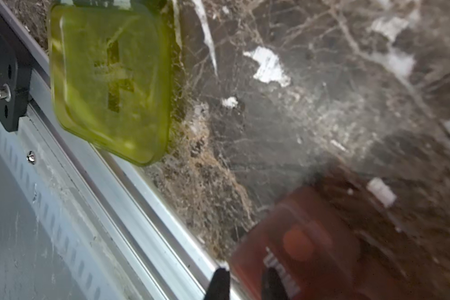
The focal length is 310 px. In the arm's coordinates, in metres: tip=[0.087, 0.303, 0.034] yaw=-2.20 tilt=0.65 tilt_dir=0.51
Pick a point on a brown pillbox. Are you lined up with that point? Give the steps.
Brown pillbox: pixel (329, 286)
Going straight down, the gripper lands at: (252, 276)
Offset right in the image ≈ 0.024 m
Offset up in the image ≈ 0.005 m (measured parallel to the ground, though from here the point appears below the landing spot)
Image right, in the arm's axes = (cos(yaw), sin(yaw)) = (cos(-2.20), sin(-2.20)) = (-0.589, -0.808)
Image up, in the arm's axes = (-sin(yaw), cos(yaw)) = (0.808, -0.589)
Move = offset right × image right + offset up × image up = 0.024 × (-0.589, -0.808) + 0.005 × (0.808, -0.589) = (-0.010, -0.022) m
Target = tip + move = (0.087, 0.303) + (-0.010, -0.022) = (0.077, 0.281) m
Distance to move = √((-0.010)² + (-0.022)²) = 0.024 m
Lined up (within 0.02 m)? 0.024 ≥ 0.02, so no
